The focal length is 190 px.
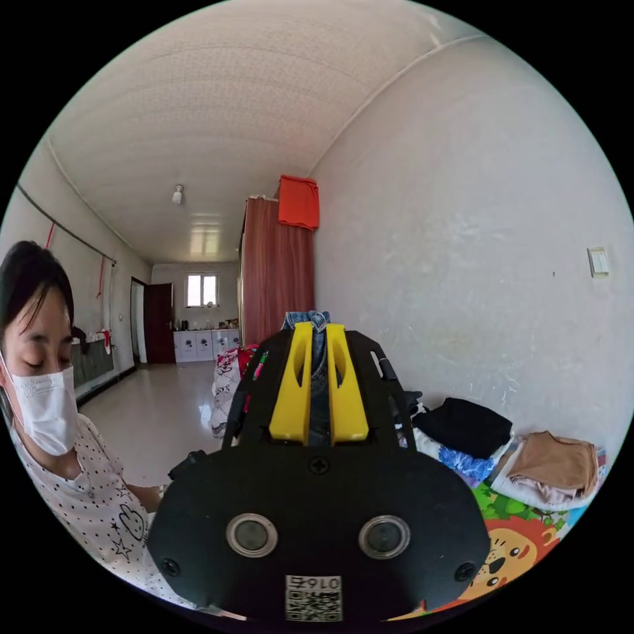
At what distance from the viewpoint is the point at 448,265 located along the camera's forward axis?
0.772 m

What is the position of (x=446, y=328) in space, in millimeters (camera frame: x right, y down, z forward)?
(643, 34, 813)

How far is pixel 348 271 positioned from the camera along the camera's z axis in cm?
147.1

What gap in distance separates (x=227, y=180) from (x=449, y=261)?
8.794 ft

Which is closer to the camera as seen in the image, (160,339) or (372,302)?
(372,302)

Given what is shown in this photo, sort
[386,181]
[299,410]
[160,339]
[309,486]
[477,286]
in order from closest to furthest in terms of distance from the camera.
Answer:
[309,486] → [299,410] → [477,286] → [386,181] → [160,339]

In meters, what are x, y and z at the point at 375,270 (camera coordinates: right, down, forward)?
(0.386, -0.355, 1.217)

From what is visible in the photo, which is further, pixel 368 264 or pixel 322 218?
pixel 322 218

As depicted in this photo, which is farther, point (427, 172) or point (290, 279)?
point (290, 279)

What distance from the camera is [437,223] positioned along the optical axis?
782 millimetres

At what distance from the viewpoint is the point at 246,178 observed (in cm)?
190.2

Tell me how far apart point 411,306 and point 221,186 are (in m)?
2.764

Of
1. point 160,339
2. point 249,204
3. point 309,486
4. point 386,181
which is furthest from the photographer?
point 160,339

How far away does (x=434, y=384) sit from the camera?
2.845 ft

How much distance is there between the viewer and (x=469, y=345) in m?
0.703

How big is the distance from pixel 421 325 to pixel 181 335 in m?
5.085

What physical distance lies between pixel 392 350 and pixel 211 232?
3887 mm

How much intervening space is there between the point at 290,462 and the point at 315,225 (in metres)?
2.037

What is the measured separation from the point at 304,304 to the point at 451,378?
55.75 inches

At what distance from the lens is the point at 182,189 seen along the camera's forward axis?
174.8cm

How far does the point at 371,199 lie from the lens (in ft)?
3.812

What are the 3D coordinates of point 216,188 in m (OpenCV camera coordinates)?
(-1.447, -1.864, 1.960)

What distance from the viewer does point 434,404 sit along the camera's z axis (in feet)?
2.805
